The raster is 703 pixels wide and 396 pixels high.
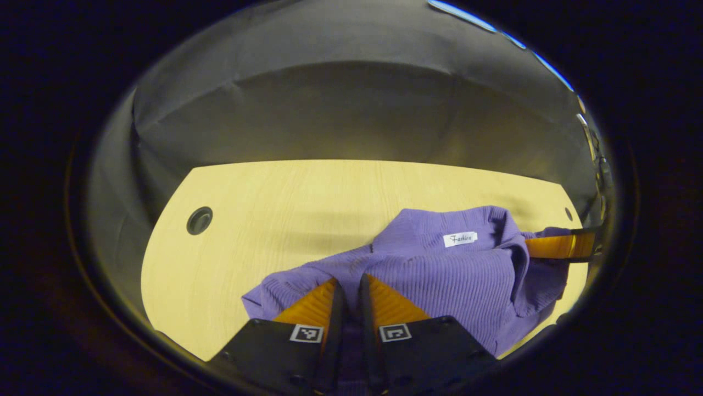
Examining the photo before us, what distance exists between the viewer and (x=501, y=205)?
23.5cm

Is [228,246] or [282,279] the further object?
[228,246]

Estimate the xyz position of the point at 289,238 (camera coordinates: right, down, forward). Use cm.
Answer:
(-7.2, 4.9, 19.6)

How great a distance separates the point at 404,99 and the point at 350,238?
0.226m

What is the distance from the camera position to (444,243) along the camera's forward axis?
0.175 meters

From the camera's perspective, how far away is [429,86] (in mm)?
174

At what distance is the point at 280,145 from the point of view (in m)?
0.280

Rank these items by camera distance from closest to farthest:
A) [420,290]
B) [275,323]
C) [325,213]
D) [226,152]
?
1. [275,323]
2. [420,290]
3. [325,213]
4. [226,152]

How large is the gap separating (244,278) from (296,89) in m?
0.292

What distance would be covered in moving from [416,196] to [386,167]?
0.267 feet

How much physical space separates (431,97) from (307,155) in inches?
9.16

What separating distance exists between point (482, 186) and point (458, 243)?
179 mm

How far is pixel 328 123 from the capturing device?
0.247 meters

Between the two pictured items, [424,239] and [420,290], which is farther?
[424,239]

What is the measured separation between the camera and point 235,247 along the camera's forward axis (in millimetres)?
178

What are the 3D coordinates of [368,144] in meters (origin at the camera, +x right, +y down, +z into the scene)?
(0.030, -0.108, 0.277)

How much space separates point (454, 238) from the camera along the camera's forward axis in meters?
0.179

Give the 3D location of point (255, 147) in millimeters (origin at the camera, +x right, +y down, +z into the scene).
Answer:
(-178, -117, 280)

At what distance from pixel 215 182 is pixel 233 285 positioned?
22.7 centimetres

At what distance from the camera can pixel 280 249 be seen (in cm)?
18.5

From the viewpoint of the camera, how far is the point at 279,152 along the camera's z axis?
0.291 m

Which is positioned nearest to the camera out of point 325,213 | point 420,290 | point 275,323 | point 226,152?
point 275,323

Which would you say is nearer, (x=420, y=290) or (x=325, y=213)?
(x=420, y=290)
